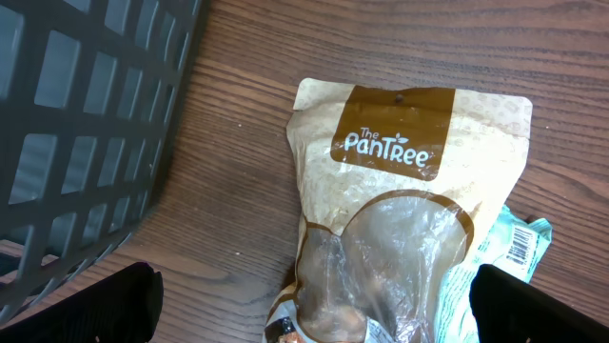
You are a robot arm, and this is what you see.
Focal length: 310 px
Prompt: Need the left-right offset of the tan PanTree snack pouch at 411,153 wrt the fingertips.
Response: It comes to 6.7cm right.

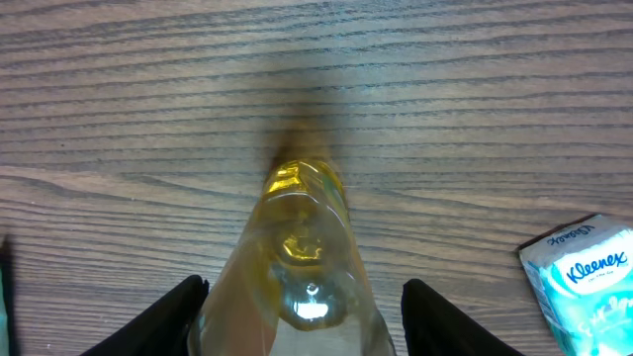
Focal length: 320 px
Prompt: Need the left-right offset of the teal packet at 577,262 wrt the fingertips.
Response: It comes to 13.8cm right.

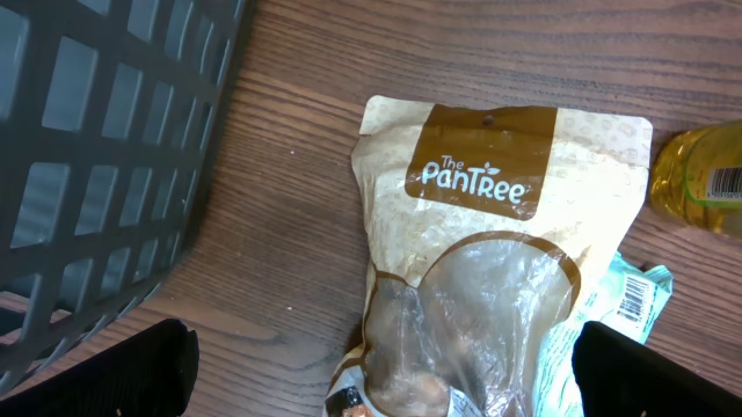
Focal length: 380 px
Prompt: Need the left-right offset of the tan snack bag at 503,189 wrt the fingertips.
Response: It comes to 6.8cm right.

